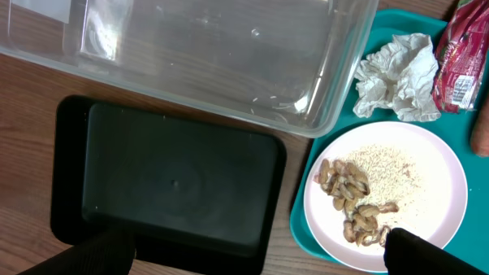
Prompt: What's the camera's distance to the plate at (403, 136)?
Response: 303 mm

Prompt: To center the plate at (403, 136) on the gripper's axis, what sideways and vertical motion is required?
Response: 165 mm to the right / 52 mm down

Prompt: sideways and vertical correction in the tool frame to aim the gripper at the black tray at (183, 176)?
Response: 101 mm to the left / 116 mm down

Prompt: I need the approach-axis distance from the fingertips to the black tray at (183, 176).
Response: 220 mm

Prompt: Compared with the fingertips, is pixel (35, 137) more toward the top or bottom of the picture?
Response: top

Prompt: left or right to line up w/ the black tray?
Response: left

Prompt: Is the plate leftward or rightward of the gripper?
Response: right

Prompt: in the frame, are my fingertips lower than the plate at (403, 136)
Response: yes

